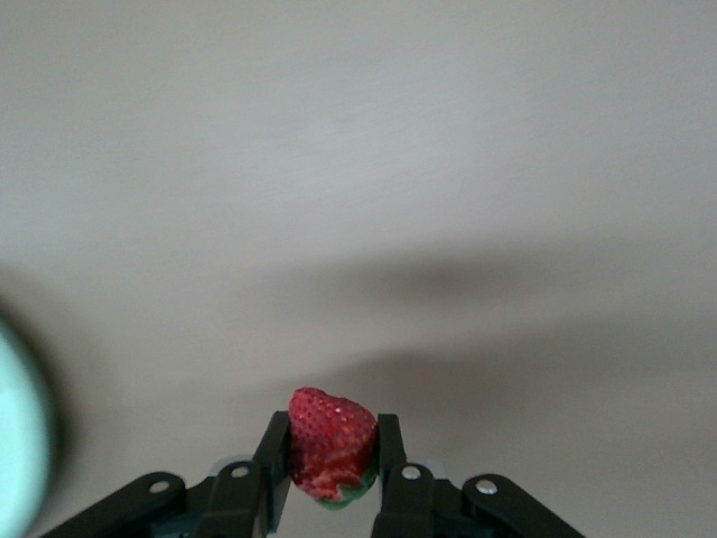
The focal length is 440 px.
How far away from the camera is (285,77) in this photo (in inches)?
8.94

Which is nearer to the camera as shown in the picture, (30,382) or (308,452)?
(308,452)

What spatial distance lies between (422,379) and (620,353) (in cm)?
10.6

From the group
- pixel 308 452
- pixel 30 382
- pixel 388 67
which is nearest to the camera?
pixel 308 452

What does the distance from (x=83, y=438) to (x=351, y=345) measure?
0.593 feet

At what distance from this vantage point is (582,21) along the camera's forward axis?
0.688ft

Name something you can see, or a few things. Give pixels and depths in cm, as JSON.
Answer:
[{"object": "red strawberry", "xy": [329, 439], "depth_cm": 13.8}]

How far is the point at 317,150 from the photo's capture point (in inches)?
9.10

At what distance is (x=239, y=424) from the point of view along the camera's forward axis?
0.259m

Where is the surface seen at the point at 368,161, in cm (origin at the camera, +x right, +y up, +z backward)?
(0.3, 5.9, -23.0)

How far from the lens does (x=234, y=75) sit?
9.04 inches

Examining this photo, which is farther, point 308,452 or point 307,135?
point 307,135

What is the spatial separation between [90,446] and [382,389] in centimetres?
18.8

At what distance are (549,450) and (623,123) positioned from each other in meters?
0.178

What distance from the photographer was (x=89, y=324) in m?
0.258

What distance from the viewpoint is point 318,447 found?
0.138 meters

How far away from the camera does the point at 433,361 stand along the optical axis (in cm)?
24.2

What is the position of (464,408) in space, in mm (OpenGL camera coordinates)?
(58, -76, -244)
